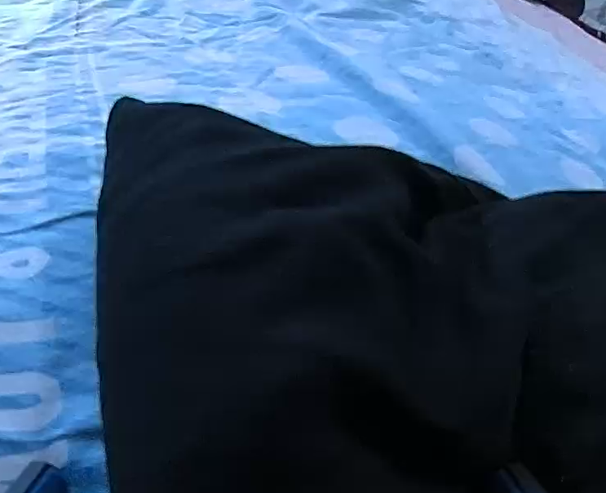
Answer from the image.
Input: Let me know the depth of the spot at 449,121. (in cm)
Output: 26.8 cm
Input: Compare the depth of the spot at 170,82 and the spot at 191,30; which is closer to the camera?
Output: the spot at 170,82
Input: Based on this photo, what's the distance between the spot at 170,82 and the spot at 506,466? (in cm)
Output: 24.2 cm
